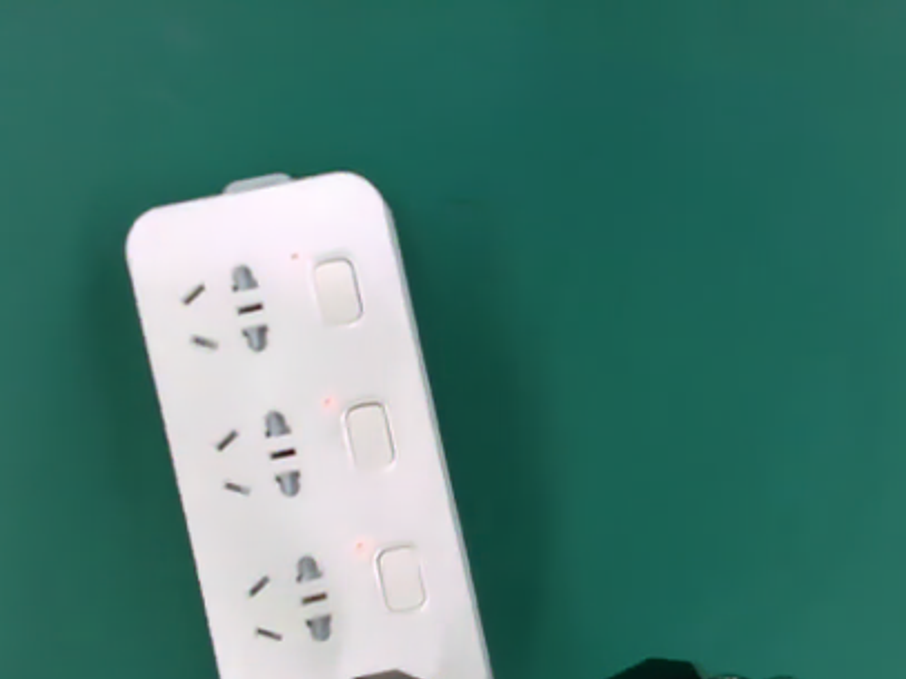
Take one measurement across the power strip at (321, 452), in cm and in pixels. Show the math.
Physical span ≈ 7.4 cm
Endpoints: (179, 484), (435, 428)
Apparent span = √((435 − 179)² + (484 − 428)²) = 262 px
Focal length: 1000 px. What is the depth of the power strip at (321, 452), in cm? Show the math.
Depth = focal length × physical span ÷ apparent span = 1000 × 7.4 ÷ 262 = 28.2 cm
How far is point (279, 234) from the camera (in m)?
0.284
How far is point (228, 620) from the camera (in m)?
0.285
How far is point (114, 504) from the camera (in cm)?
31.1
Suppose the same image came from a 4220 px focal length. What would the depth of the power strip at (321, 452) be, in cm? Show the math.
Depth = focal length × physical span ÷ apparent span = 4220 × 7.4 ÷ 262 = 119.2 cm
